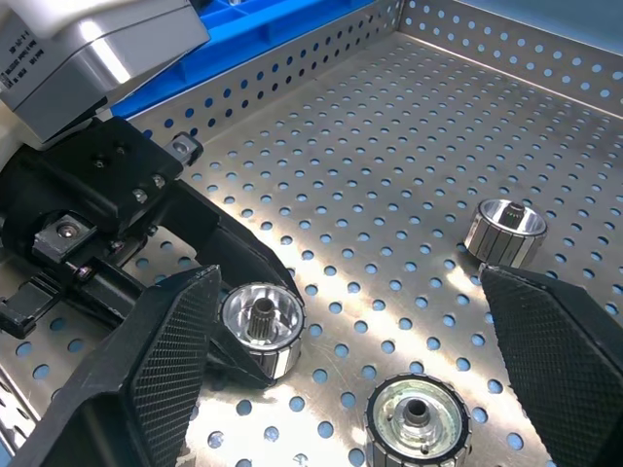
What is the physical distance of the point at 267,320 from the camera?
0.521 feet

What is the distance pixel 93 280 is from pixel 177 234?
4.8cm

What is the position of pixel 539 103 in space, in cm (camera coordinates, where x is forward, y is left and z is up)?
(35.0, -21.8, 12.0)

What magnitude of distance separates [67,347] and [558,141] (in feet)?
1.206

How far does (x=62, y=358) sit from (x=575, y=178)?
0.345m

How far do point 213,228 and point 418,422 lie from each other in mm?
113

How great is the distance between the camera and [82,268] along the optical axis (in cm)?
12.5

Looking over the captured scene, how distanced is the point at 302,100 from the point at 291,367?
23.2 centimetres

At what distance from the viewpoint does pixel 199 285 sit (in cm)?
8.8

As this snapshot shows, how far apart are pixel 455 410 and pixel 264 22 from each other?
274mm

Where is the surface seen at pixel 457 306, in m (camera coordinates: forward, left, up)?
(0.204, -0.082, -0.039)

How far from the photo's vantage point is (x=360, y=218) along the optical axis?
0.795 ft

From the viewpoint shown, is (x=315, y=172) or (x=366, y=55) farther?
(x=366, y=55)

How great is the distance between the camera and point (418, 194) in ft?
0.856

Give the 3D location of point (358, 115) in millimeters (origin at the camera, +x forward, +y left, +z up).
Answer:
(317, -46, 97)

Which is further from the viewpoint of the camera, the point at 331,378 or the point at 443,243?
the point at 443,243

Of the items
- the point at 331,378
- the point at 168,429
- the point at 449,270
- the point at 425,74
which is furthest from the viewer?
the point at 425,74

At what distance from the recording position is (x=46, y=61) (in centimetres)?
8.6

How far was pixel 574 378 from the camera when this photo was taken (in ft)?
0.219

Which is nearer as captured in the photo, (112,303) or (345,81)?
(112,303)

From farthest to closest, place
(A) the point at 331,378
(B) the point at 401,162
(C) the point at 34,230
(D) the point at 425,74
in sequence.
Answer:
1. (D) the point at 425,74
2. (B) the point at 401,162
3. (A) the point at 331,378
4. (C) the point at 34,230

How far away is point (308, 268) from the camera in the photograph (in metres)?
0.212

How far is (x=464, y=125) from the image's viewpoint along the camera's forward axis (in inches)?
12.55
